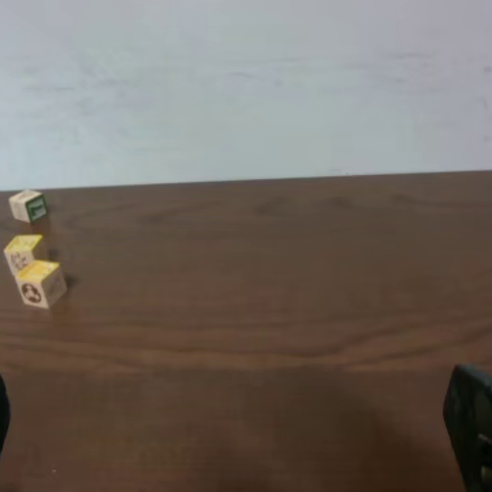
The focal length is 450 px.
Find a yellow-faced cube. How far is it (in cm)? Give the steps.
Pixel: (40, 278)
Opposite edges: (34, 261), (49, 305)
Apparent size = √((49 - 34)² + (305 - 261)²) = 46 px
True size ≈ 4.3 cm
Depth = focal length × true size / apparent size = 450 × 4.3 / 46 = 42.1 cm
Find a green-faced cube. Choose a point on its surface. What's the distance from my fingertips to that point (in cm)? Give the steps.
Where the fingertips would meet: pixel (216, 406), depth ≈ 9.5 cm
Green-faced cube: pixel (28, 205), depth ≈ 53.4 cm
Forward = object depth - fingertip depth = 53.4 - 9.5 = 43.9 cm
Right of the fingertips ≈ -22.9 cm
Down from the fingertips ≈ -8.1 cm
Total distance = √(forward² + right² + down²) = √(43.9² + (-22.9)² + (-8.1)²) = 50.2 cm
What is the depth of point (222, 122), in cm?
56.7
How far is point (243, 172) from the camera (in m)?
0.601
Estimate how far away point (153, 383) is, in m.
0.319
